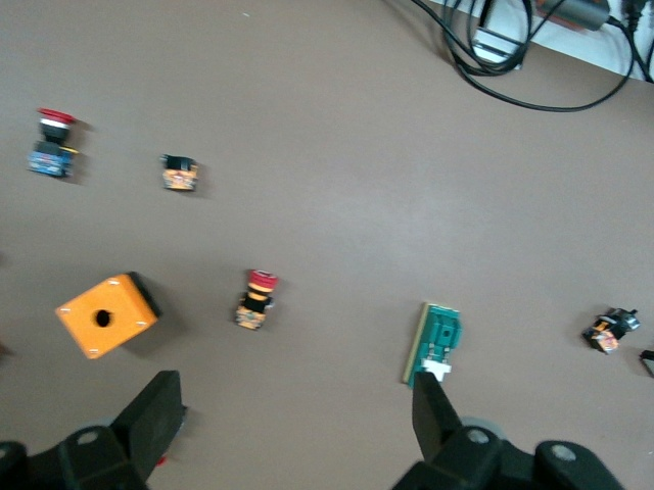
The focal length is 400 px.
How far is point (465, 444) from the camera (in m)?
0.10
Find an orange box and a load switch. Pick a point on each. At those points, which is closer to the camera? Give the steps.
Orange box: at (105, 315), depth ≈ 47.2 cm
Load switch: at (434, 342), depth ≈ 53.0 cm
Comparison: 47.2 < 53.0
Answer: orange box
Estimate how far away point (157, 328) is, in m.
0.53
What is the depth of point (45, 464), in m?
0.10
